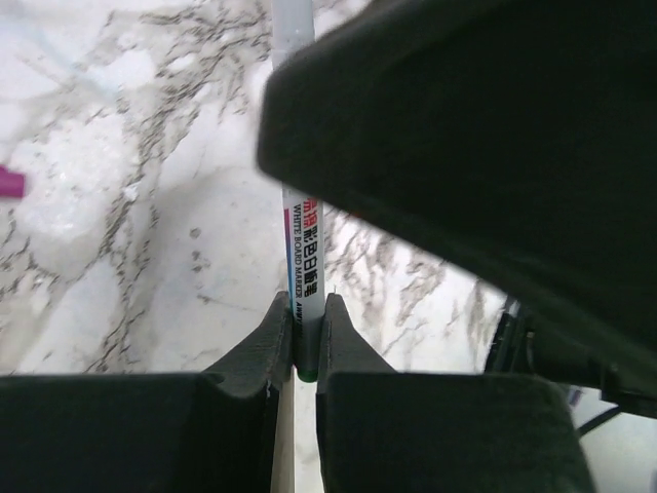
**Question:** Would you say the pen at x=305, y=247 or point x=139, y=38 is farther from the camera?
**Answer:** point x=139, y=38

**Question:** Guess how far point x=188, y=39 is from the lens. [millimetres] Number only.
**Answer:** 225

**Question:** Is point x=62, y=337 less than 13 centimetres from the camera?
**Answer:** No

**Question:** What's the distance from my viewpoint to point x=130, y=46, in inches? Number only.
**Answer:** 8.1

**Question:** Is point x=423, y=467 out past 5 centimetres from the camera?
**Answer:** No

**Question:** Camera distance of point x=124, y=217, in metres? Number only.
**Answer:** 0.198

